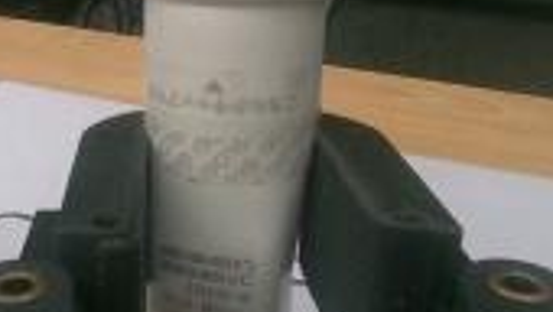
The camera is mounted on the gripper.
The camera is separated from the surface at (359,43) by 1805 mm.
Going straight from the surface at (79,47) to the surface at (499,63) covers 1432 mm.
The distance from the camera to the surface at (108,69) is 467 mm.
